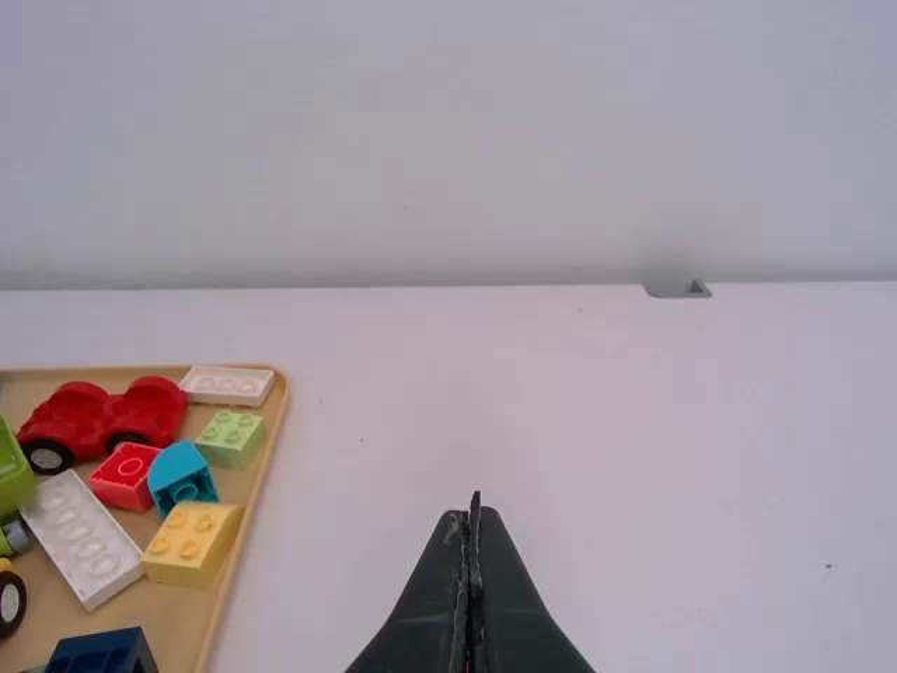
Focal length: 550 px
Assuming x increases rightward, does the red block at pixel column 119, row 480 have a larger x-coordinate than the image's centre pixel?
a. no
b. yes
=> a
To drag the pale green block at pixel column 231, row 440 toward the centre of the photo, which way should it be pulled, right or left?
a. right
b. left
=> a
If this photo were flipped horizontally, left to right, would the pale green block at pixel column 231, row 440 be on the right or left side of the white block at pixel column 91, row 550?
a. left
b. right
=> a
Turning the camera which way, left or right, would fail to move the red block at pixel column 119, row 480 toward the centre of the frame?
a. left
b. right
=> b
